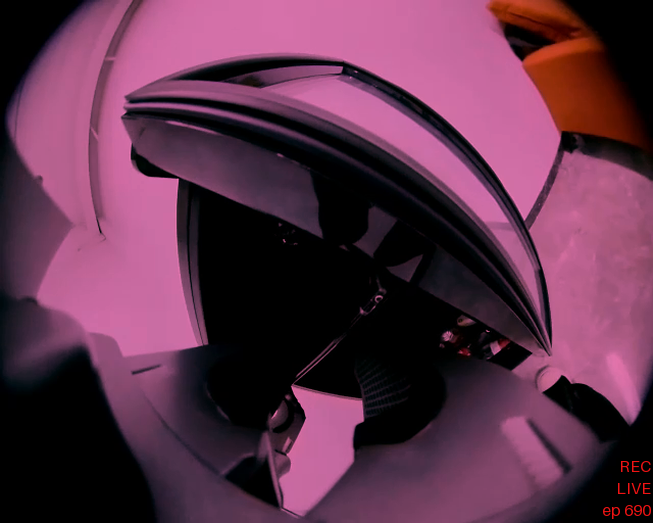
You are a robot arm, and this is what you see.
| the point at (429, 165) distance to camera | 26 cm |
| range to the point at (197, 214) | 11 cm |
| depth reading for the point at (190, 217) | 11 cm |
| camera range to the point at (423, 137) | 23 cm |
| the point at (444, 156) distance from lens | 24 cm |
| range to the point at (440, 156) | 24 cm |
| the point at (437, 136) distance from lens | 22 cm |
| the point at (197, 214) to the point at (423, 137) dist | 38 cm |
